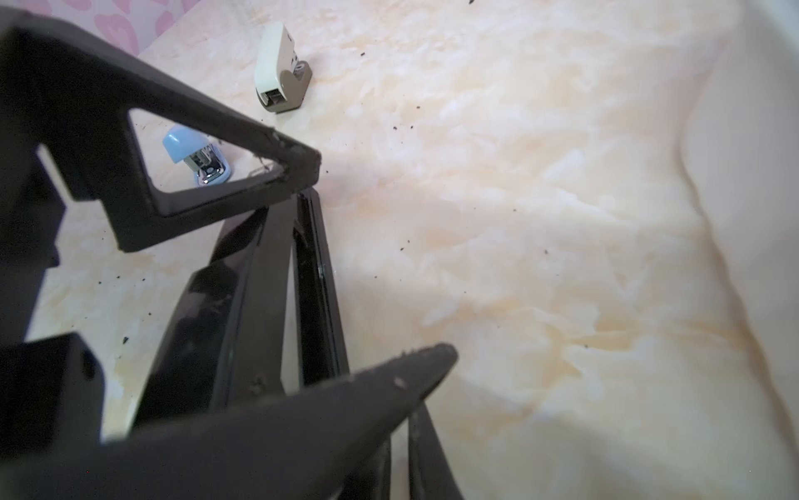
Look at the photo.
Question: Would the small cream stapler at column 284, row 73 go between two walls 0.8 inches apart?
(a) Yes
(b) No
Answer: (b)

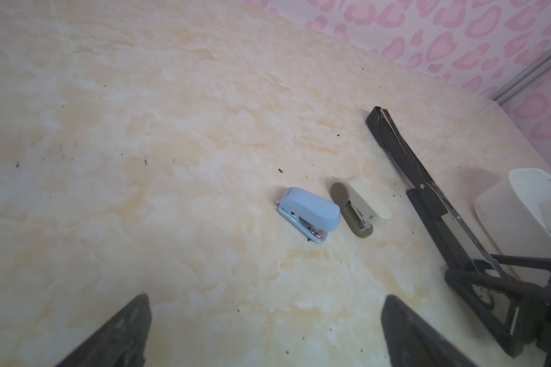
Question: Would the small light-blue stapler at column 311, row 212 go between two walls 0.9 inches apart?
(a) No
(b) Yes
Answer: (a)

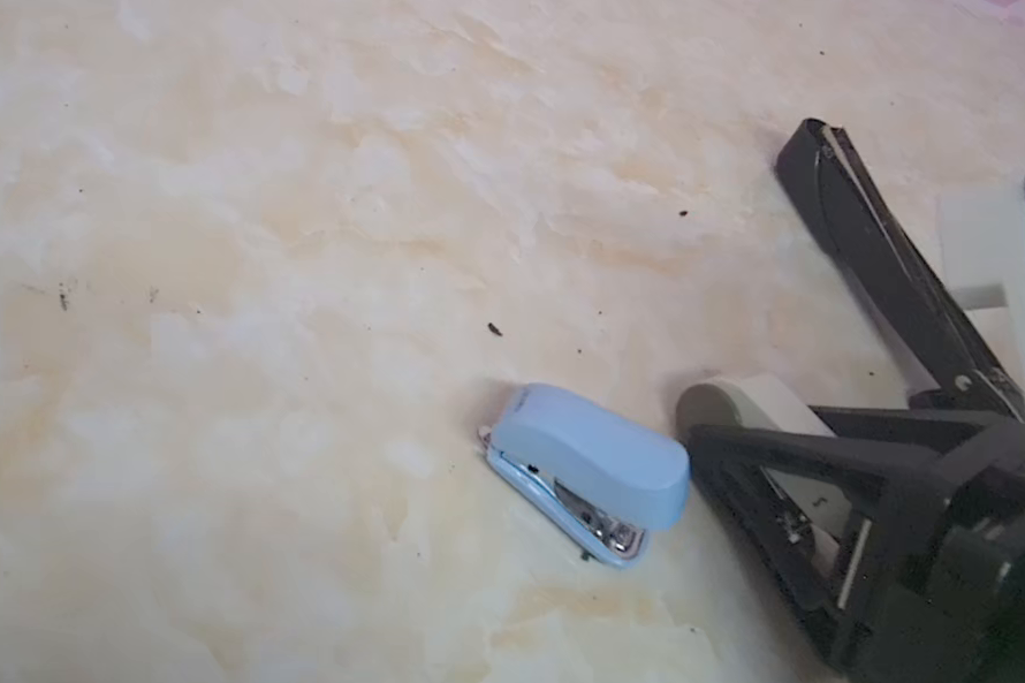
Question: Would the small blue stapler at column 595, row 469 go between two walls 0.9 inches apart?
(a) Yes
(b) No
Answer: (b)

